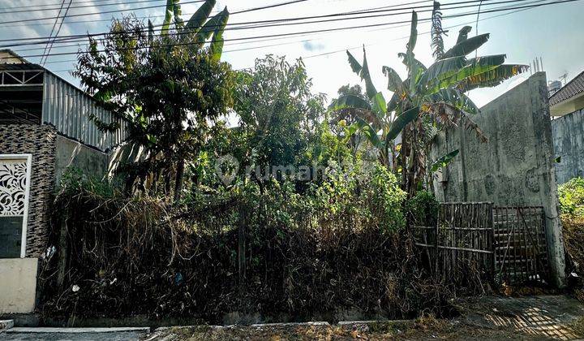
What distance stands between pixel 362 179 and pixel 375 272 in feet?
5.82

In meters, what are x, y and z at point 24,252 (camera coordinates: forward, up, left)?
(5.36, -1.41, 4.63)

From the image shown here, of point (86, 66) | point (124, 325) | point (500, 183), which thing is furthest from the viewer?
point (500, 183)

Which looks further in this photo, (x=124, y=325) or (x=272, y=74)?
(x=272, y=74)

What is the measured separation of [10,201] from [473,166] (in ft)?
37.0

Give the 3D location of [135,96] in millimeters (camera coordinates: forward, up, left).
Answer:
(7121, 1708, 3613)

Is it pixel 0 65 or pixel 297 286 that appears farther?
pixel 0 65

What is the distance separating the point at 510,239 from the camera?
6.39m

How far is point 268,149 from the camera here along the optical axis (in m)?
8.05

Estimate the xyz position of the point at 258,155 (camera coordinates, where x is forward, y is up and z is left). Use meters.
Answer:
(8.16, 0.40, 0.89)

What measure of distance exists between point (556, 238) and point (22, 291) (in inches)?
396

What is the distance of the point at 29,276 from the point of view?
532cm

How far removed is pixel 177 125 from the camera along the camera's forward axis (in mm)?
7496

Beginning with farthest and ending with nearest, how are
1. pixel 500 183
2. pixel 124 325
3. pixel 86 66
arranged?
1. pixel 500 183
2. pixel 86 66
3. pixel 124 325

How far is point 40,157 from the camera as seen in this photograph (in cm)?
561

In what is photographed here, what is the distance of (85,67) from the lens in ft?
22.7

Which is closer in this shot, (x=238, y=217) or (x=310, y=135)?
(x=238, y=217)

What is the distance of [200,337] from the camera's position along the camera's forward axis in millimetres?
4680

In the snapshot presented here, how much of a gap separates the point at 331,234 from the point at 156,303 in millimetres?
3272

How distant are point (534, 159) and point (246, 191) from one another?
6.37 meters

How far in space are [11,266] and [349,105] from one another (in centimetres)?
805

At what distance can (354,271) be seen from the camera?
5730mm

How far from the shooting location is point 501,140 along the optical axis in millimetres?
8047
